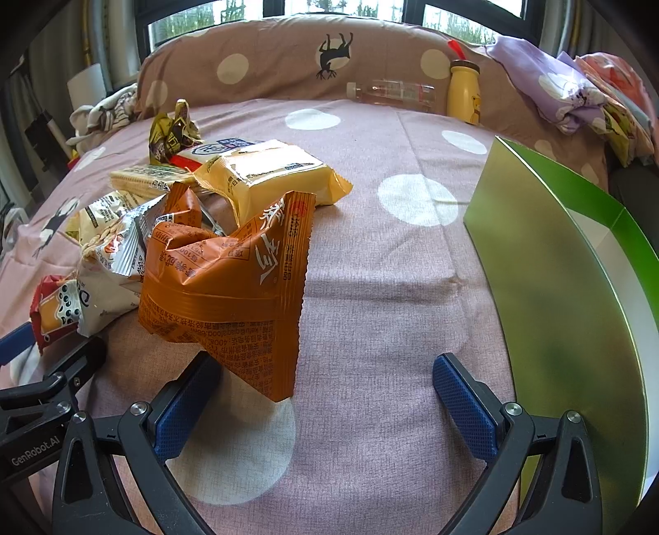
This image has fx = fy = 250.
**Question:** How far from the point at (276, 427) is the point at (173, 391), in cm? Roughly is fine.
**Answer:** Looks like 4 cm.

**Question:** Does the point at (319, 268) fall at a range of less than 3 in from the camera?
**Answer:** no

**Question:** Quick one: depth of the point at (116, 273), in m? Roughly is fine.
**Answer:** Approximately 0.08 m.

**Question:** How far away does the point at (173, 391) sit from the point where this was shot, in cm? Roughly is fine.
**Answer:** I'd estimate 7 cm.

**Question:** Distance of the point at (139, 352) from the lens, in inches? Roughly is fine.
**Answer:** The camera is 4 in from the point at (139, 352).

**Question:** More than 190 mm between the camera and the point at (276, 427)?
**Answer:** no

